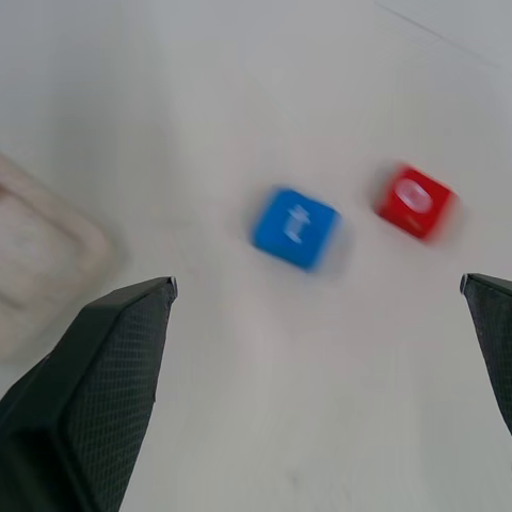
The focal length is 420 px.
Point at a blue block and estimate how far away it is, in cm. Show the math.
Location: (292, 232)
Opposite edges: (263, 213), (327, 242)
Apparent size = √((327 - 263)² + (242 - 213)²) = 70 px
Real size ≈ 3.2 cm
Distance from the camera = focal length × real size / apparent size = 420 × 3.2 / 70 = 19.2 cm
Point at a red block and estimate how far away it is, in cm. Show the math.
Location: (416, 203)
Opposite edges: (387, 187), (444, 218)
Apparent size = √((444 - 387)² + (218 - 187)²) = 65 px
Real size ≈ 3.2 cm
Distance from the camera = focal length × real size / apparent size = 420 × 3.2 / 65 = 20.7 cm
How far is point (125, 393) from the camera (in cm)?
7.3
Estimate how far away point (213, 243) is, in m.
0.193
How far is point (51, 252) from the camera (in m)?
0.180
